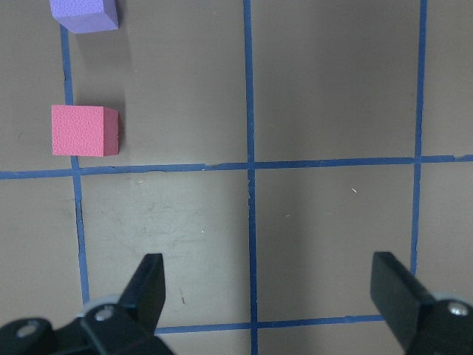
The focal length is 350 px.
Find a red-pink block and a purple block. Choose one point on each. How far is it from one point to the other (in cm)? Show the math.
Red-pink block: at (84, 130), depth ≈ 40.8 cm
Purple block: at (84, 14), depth ≈ 39.1 cm
Gap in the image plane ≈ 13.0 cm
Depth gap = 40.8 - 39.1 = 1.7 cm
Straight-line distance = sqrt(gap in the image plane^2 + depth gap^2) = sqrt(13.0^2 + 1.7^2) = 13.1 cm
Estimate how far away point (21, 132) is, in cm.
46.1
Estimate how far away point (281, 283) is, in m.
0.507
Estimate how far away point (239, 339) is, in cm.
51.3
